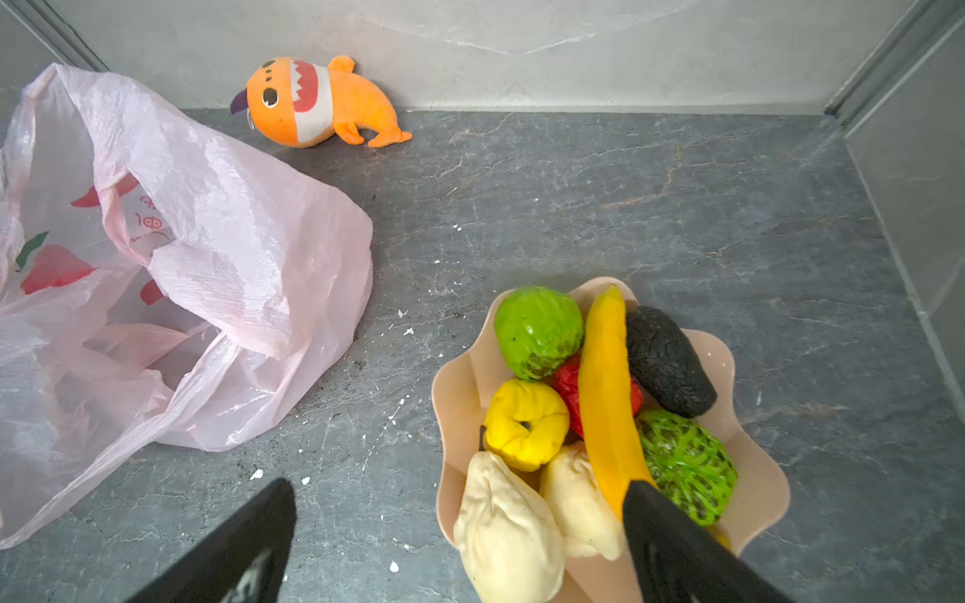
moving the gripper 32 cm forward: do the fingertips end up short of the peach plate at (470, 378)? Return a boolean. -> false
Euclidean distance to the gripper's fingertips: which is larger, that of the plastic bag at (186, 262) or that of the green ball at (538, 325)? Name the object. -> the plastic bag
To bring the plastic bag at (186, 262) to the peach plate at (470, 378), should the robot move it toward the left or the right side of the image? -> right
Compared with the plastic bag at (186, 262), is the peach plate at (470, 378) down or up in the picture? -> down
